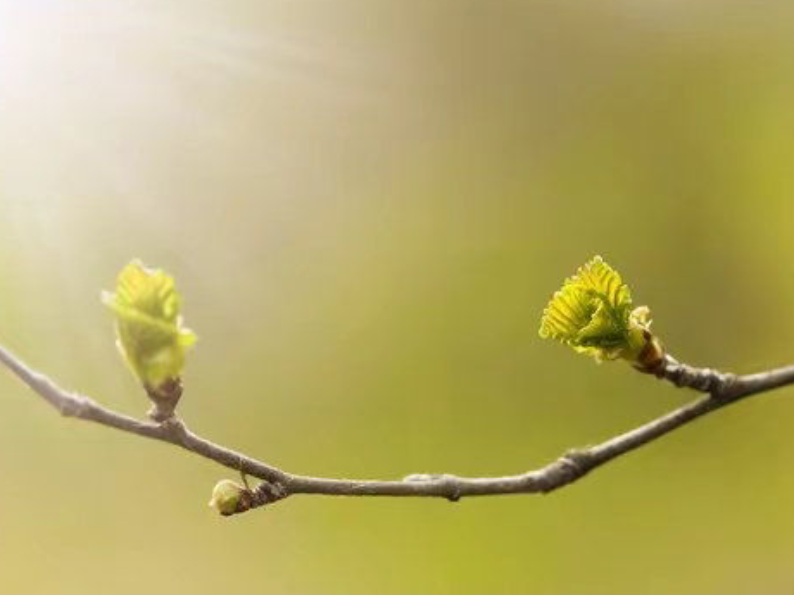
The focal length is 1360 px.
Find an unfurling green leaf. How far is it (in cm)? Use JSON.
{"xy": [149, 325], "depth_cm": 18.2}
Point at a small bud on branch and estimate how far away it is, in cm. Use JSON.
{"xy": [601, 318], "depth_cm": 20.4}
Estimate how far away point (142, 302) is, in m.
0.181
